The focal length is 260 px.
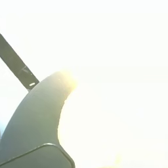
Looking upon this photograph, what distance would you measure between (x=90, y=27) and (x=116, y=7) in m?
0.029

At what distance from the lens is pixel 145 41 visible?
213 mm

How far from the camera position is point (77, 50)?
0.776 ft

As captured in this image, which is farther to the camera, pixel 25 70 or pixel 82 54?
pixel 25 70

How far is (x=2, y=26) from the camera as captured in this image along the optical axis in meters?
0.248

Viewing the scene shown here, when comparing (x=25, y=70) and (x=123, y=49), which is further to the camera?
(x=25, y=70)

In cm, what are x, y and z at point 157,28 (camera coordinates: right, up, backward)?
(6.0, 4.5, -20.5)

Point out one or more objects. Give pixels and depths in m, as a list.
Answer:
- strip [3,51]: 0.262 m

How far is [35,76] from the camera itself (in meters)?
0.265

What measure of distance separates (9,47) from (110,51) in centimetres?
10.2

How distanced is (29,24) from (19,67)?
4.8 centimetres

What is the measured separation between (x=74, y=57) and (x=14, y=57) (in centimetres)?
6.4

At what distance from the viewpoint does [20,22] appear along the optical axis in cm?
24.1

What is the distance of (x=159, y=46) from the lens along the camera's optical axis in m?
0.212

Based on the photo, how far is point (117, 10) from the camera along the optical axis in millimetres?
209

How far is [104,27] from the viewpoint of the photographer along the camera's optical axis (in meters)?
0.218

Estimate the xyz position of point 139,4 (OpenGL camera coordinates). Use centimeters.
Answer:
(4.4, 6.3, -20.1)
